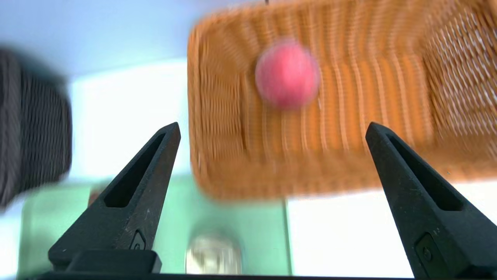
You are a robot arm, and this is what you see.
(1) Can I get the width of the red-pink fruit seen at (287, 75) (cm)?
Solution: roughly 7 centimeters
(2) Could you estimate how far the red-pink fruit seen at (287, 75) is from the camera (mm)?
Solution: Its depth is about 246 millimeters.
